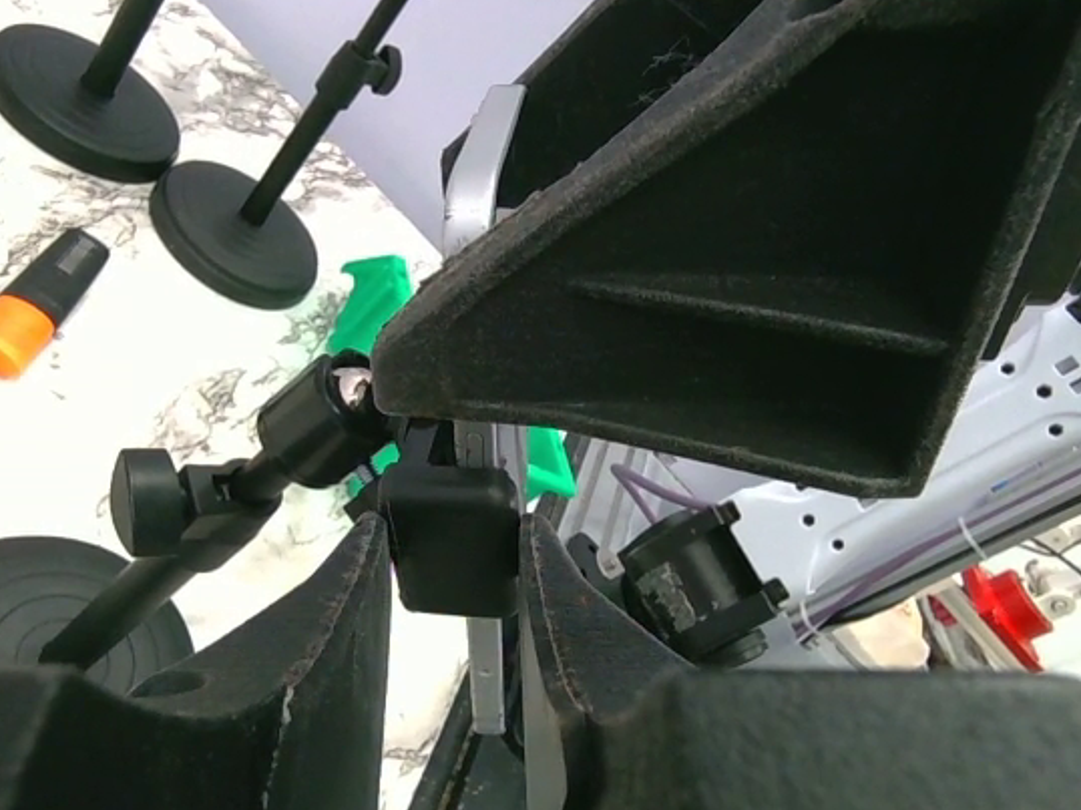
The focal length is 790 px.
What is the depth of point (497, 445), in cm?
13.6
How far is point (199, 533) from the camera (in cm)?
19.8
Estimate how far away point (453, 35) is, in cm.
64.1
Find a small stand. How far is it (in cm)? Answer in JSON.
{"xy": [226, 224], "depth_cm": 48.6}
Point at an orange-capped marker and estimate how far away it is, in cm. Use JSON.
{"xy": [15, 328], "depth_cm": 34.4}
